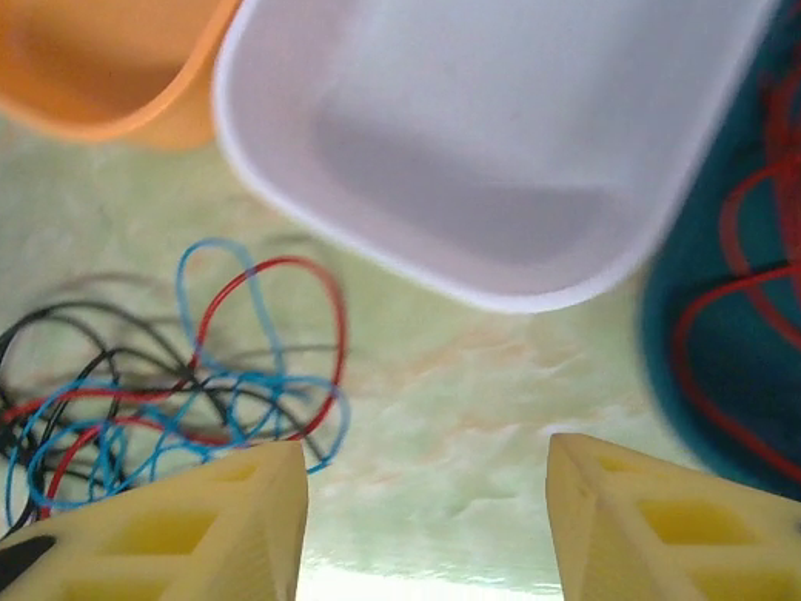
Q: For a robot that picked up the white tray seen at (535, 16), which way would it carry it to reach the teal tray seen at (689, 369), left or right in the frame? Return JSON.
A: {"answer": "right"}
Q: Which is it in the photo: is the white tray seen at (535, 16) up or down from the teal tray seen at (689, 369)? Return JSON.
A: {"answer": "up"}
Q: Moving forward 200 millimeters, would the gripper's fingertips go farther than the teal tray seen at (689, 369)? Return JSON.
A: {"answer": true}
